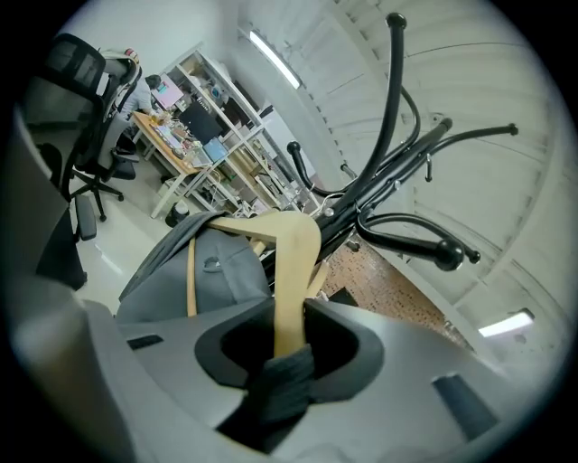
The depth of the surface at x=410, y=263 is 2.490 m.
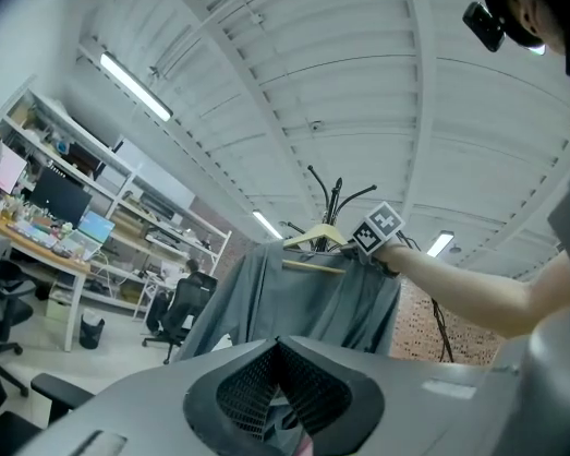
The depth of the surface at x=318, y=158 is 2.074 m.
